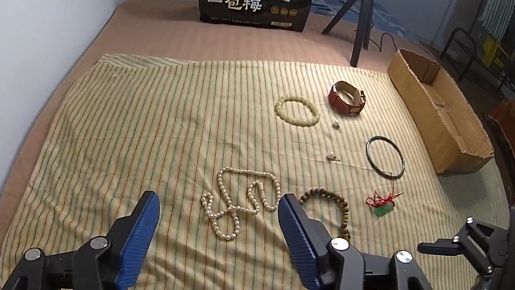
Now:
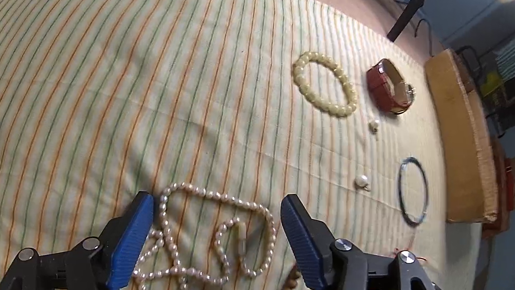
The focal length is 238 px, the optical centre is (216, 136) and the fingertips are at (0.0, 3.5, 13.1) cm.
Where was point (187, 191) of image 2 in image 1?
[230, 171]
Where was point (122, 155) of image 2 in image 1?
[196, 161]
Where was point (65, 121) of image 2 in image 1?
[164, 152]
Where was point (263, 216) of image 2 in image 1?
[270, 178]
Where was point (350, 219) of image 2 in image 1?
[328, 177]
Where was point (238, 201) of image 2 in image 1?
[255, 172]
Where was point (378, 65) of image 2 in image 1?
[333, 88]
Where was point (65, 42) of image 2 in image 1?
[153, 117]
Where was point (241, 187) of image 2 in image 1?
[256, 167]
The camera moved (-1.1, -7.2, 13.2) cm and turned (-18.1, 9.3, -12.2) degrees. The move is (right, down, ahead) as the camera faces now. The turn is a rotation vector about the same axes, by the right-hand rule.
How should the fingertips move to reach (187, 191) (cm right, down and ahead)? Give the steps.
Match in image 1: (230, 171)
Lens distortion: small
Corrected for the turn = (230, 171) rotated by (18.1, -9.3, 12.2) degrees = (192, 94)
Shift in y = 94 - 191 = -97 px
Pixels from centre = 94 - 136 = -42 px
Depth = (focal length * move down - pixels from centre * move ahead) / shift = (238 * (-7.2) - (-42) * 13.2) / (-97) = (-1713.6 - (-554.4)) / (-97) = -1159.2 / (-97) = 12.0 cm
Right of the camera = (x - centre x) * depth / focal length = (187 - 216) * 12.0 / 238 = -1.5 cm
Down from the camera = (y - centre y) * depth / focal length = (191 - 136) * 12.0 / 238 = 2.8 cm
Offset = (right, down, depth) - fingertips = (-1.5, 2.8, 12.0) - (0.0, 3.5, 13.1) = (-1.5, -0.7, -1.1) cm
Between the fingers? yes
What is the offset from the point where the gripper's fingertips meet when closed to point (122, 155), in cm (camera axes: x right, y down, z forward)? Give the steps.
Match in image 1: (196, 161)
Lens distortion: small
Corrected for the turn = (196, 161) rotated by (18.1, -9.3, 12.2) degrees = (159, 76)
Shift in y = 76 - 155 = -79 px
Pixels from centre = 76 - 136 = -60 px
Depth = (focal length * move down - pixels from centre * move ahead) / shift = (238 * (-7.2) - (-60) * 13.2) / (-79) = (-1713.6 - (-792)) / (-79) = -921.6 / (-79) = 11.7 cm
Right of the camera ≈ -4.8 cm
Down from the camera ≈ 1.0 cm
Offset = (right, down, depth) - fingertips = (-4.8, 1.0, 11.7) - (0.0, 3.5, 13.1) = (-4.8, -2.5, -1.4) cm
Between the fingers? no
